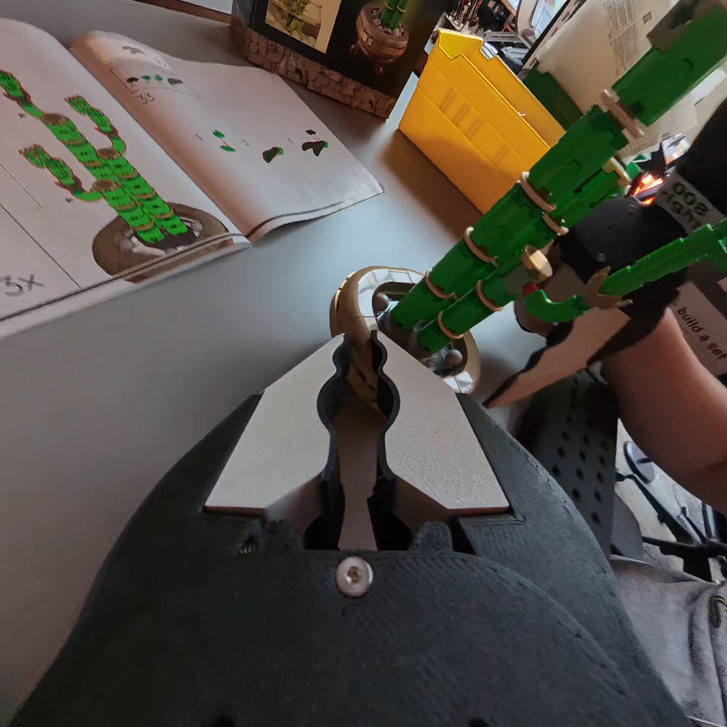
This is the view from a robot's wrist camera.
* **shallower of the spot at pixel <719, 416> and the spot at pixel <556, 51>:** The spot at pixel <719, 416>.
* **shallower of the spot at pixel <120, 725> and the spot at pixel <415, 528>:** The spot at pixel <120, 725>.
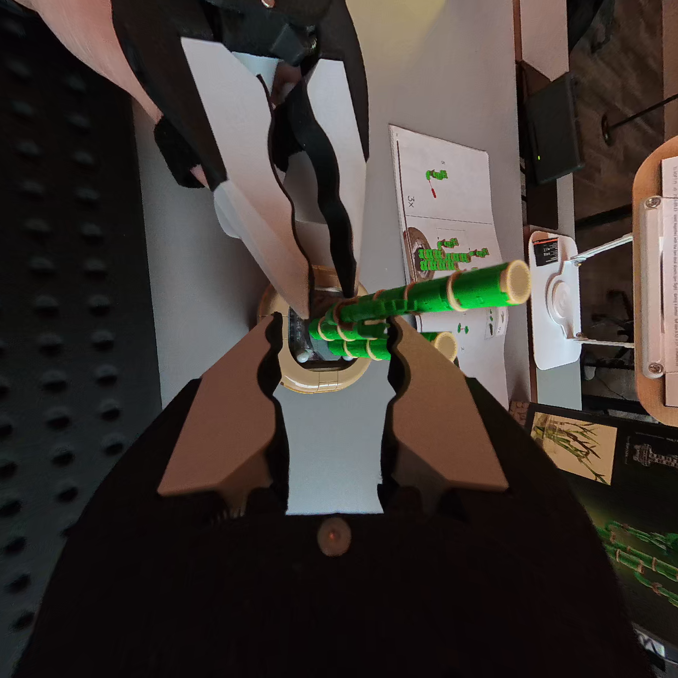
* **shallower of the spot at pixel <319, 327> and the spot at pixel <296, 607>:** The spot at pixel <296, 607>.
* **shallower of the spot at pixel <154, 399> and the spot at pixel <72, 316>:** The spot at pixel <72, 316>.
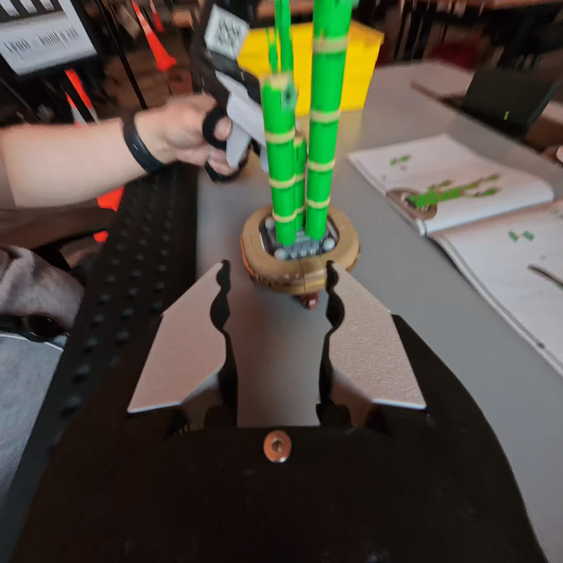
* **shallower of the spot at pixel <303, 356> and the spot at pixel <75, 163>:** The spot at pixel <303, 356>.
* **shallower of the spot at pixel <290, 226> and the spot at pixel <471, 174>:** The spot at pixel <290, 226>.
